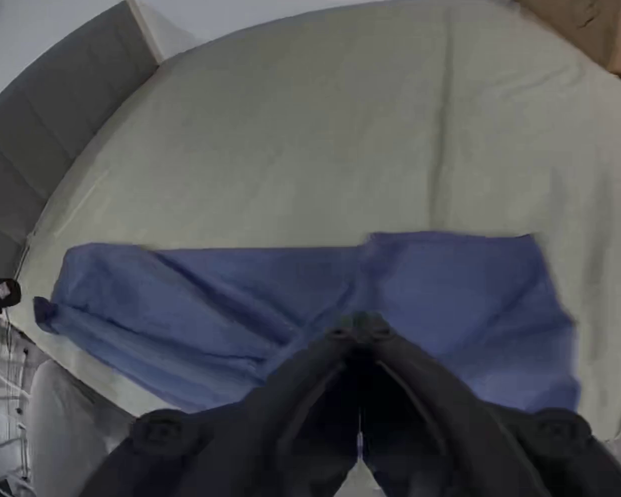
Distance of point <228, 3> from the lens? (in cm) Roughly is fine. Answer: roughly 78 centimetres
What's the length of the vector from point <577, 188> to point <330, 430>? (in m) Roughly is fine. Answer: roughly 0.34 metres
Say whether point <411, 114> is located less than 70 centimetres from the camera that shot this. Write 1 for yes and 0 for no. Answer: 1
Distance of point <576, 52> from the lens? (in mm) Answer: roughly 329 millimetres
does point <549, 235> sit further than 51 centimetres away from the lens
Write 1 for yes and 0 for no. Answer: 0
